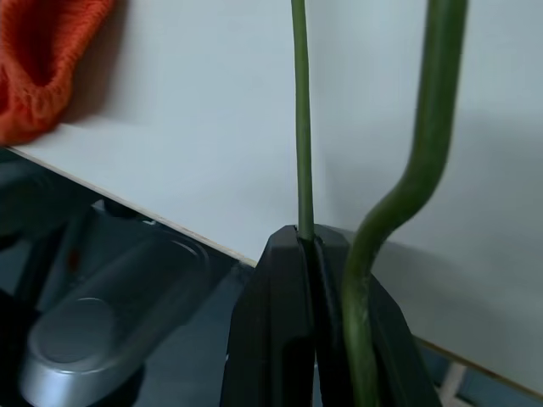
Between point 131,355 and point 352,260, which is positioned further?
point 131,355

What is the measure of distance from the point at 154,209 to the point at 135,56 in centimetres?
6.7

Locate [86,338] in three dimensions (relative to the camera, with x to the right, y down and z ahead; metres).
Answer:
(-0.140, 0.106, 0.255)

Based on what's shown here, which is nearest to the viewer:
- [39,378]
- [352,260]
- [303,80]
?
[352,260]

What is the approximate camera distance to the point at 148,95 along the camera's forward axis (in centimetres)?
13.9

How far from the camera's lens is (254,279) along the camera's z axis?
7.1 centimetres

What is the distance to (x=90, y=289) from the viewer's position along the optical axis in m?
0.29

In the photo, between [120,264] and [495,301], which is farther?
[120,264]

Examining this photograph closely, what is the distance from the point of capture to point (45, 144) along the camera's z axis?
0.15 meters

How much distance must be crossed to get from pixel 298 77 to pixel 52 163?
12.1 cm

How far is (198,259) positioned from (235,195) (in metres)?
0.25

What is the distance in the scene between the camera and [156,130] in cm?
13.6

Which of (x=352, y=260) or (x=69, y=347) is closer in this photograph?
(x=352, y=260)

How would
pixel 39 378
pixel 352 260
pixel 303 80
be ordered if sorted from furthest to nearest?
pixel 39 378
pixel 303 80
pixel 352 260

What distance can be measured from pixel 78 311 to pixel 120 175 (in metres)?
0.19

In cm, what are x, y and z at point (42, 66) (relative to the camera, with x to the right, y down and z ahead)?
(-9.5, -5.7, 13.8)

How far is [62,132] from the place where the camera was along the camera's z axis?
0.485ft

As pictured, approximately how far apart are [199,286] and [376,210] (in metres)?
0.31

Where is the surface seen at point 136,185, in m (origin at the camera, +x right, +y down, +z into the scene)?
(-0.054, -0.007, 0.136)

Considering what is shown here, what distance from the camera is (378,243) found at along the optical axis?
58mm

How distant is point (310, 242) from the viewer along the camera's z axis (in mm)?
85

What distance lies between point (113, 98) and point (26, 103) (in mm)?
33

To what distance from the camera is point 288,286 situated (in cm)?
6.6
